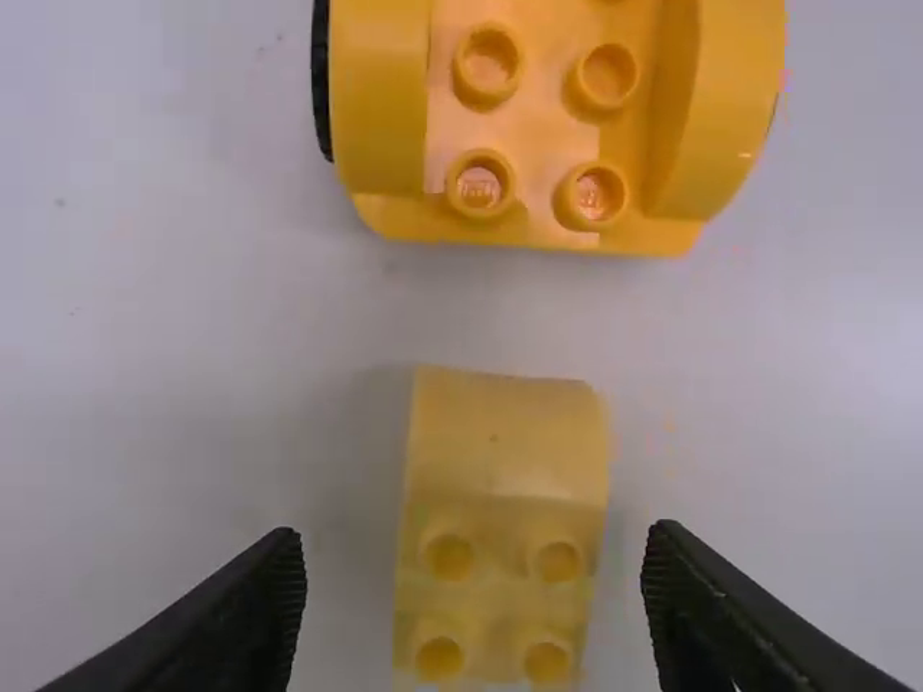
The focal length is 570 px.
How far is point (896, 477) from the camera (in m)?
0.116
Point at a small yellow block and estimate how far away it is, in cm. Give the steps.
Pixel: (498, 490)
Endpoints: (400, 527), (601, 545)
Size in the image = √((601 − 400)² + (545 − 527)²) = 202 px
Real size ≈ 3.0 cm
Depth = focal length × real size / size in the image = 570 × 3.0 / 202 = 8.5 cm
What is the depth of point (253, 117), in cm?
9.4
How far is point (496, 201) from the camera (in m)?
0.076
